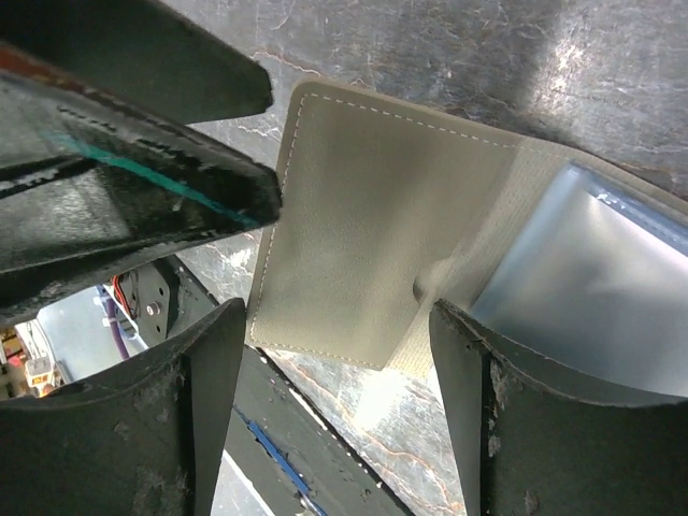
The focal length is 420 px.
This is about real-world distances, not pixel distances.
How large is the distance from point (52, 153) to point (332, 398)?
0.599 feet

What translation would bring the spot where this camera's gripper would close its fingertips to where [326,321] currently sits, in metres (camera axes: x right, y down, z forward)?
(-0.004, 0.005, 0.004)

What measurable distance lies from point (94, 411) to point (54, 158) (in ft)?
0.144

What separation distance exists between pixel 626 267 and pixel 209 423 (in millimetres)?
121

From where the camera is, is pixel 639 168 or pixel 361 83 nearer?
pixel 639 168

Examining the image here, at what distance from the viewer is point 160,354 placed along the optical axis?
0.096 metres

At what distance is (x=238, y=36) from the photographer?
0.648 ft

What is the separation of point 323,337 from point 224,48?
10.1 centimetres

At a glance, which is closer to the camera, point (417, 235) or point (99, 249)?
point (99, 249)

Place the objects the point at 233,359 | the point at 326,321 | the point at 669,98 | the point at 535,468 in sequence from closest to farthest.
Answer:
the point at 535,468 < the point at 669,98 < the point at 233,359 < the point at 326,321

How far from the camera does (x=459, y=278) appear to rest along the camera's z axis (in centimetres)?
14.4

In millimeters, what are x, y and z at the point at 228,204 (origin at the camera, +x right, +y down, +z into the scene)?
(-23, -11, 86)

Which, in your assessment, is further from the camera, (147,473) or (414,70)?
(414,70)

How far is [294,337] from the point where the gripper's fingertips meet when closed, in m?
0.021

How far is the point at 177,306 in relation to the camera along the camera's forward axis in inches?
12.36

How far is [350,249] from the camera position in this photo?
5.37 inches

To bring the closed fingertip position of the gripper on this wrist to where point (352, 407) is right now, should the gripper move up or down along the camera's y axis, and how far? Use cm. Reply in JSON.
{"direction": "down", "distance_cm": 5.8}

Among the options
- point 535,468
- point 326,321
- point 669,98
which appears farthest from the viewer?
point 326,321

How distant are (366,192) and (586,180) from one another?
2.46 inches

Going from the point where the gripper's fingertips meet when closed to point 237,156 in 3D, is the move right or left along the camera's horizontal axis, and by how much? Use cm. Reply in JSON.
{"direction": "left", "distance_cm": 1.9}

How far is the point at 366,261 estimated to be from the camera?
139 mm

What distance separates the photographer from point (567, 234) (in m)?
0.125

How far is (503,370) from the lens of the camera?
85 mm

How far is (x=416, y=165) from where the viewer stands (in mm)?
122

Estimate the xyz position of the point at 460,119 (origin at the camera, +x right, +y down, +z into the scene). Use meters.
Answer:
(0.033, -0.039, 0.118)

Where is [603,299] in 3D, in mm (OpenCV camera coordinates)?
(78, 12, 124)

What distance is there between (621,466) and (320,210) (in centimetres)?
9.6
